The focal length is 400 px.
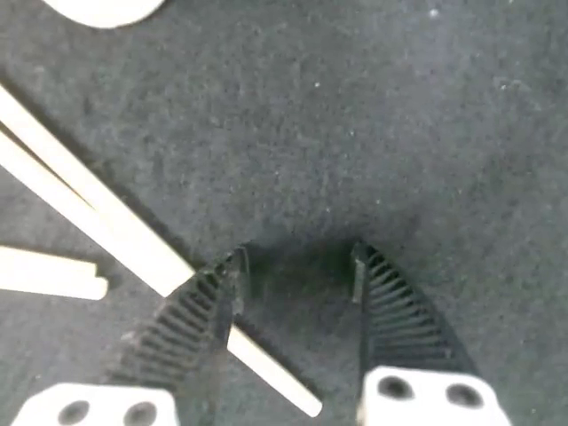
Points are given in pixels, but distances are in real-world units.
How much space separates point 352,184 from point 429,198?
0.93 inches

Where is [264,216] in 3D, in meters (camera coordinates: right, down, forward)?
(-0.004, 0.003, 0.120)

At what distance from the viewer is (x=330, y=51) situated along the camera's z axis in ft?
0.354

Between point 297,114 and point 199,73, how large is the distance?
2.9 centimetres

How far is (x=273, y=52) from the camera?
4.21 inches

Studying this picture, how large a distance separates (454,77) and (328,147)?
0.127ft

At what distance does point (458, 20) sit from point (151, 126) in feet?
0.286

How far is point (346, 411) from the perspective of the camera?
140 mm

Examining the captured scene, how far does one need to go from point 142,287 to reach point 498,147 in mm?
113

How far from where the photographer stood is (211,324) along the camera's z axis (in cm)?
9.5

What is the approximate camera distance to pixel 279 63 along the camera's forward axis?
4.25 inches

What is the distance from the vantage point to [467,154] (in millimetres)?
117

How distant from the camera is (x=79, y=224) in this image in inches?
4.59

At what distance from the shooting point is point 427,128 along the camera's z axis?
11.4 centimetres

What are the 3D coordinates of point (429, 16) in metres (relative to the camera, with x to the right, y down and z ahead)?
(0.039, -0.050, 0.106)

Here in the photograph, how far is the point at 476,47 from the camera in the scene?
0.109m

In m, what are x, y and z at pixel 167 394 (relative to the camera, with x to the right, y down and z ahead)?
(-0.020, 0.034, 0.074)
